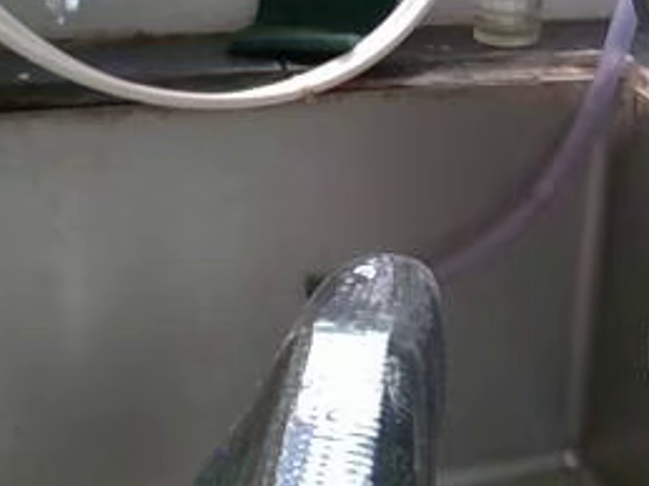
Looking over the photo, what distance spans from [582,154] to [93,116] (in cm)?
22.2

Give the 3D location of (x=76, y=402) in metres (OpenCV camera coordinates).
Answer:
(-0.110, 0.071, 0.476)

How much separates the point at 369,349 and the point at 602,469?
18.62 inches

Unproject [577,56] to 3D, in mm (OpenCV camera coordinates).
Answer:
(120, -89, 461)

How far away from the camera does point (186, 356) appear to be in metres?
0.48

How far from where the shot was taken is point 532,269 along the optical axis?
0.49m

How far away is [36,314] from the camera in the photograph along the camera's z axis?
45.6cm

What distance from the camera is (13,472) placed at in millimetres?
484

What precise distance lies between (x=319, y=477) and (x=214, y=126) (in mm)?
381

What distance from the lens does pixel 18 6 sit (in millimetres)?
425

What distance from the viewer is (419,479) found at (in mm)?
70

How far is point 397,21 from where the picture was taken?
0.44 m

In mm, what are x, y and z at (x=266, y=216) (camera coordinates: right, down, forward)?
(-25, -12, 457)

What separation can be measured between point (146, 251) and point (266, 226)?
0.173 ft

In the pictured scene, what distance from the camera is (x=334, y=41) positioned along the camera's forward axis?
0.44 meters

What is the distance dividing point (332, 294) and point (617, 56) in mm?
396

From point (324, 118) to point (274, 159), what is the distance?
0.03m

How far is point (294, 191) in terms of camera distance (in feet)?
1.49
